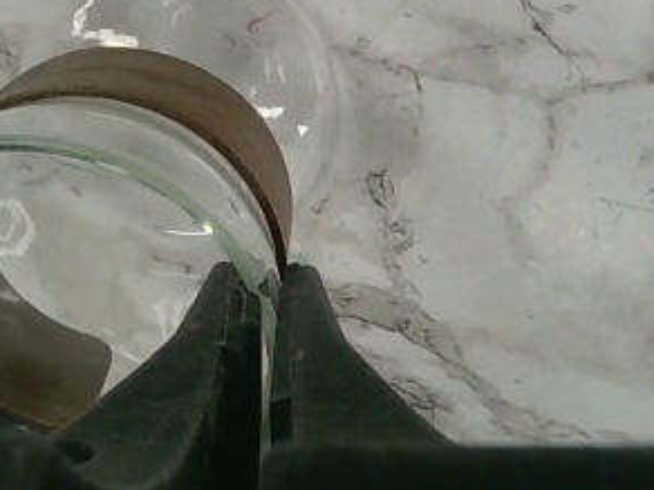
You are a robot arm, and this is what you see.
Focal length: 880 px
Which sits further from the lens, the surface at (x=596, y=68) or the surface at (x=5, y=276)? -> the surface at (x=596, y=68)
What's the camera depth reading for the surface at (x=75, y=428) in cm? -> roughly 8.1 cm
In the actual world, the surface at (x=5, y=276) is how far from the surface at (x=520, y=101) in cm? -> roughly 15.9 cm
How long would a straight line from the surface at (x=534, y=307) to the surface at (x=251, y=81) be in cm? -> roughly 11.8 cm
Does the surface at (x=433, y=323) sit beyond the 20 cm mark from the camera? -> yes
